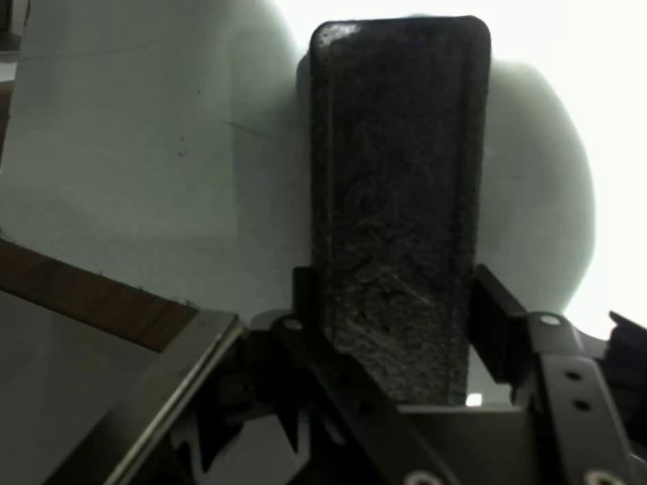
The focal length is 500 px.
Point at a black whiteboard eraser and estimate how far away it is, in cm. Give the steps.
Position in the image: (399, 137)
Endpoints: (311, 211), (478, 211)
Apparent size = 478 - 311 = 167 px
Real size: about 5.0 cm
Depth = focal length * real size / apparent size = 500 * 5.0 / 167 = 15.0 cm
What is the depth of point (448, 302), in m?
0.152
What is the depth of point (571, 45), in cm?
15.0
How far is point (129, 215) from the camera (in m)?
0.187
